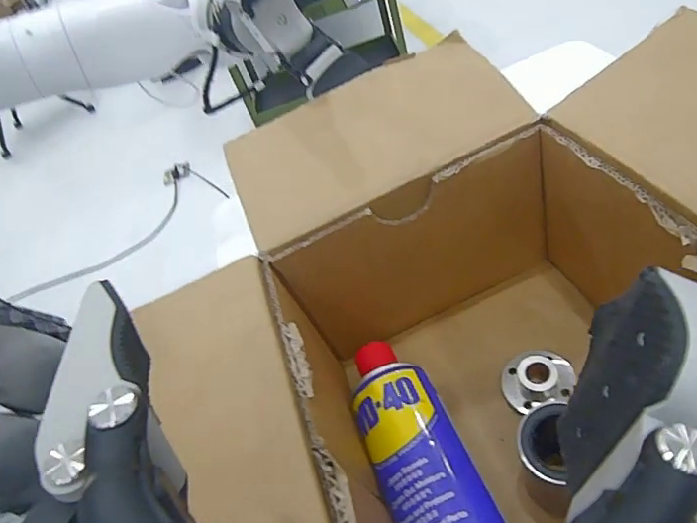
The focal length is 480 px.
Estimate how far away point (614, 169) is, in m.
0.287
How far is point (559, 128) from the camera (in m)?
0.324
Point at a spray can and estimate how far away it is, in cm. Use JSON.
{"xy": [436, 494], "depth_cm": 28.4}
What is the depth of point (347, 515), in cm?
22.2
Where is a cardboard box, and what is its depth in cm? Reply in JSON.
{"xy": [413, 207], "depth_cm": 35.5}
